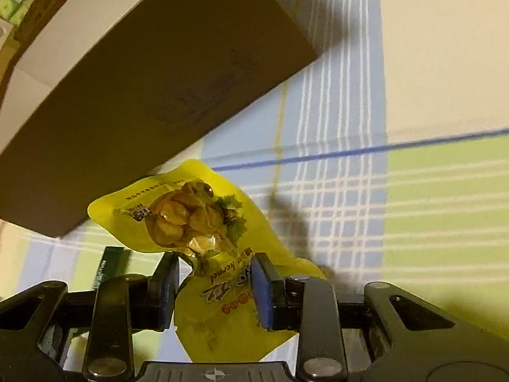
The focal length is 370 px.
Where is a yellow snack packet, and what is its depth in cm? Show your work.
Position in the image: (189, 211)
Edge pixels: (156, 175), (278, 346)
Apparent span = √((278 − 156)² + (346 − 175)²) = 210 px
Physical span ≈ 8.3 cm
Distance from the camera = focal length × physical span / apparent span = 370 × 8.3 / 210 = 14.6 cm
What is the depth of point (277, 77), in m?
0.249
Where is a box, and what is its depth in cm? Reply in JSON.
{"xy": [165, 37], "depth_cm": 20.6}
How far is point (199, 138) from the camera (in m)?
0.287
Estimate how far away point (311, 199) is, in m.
0.207
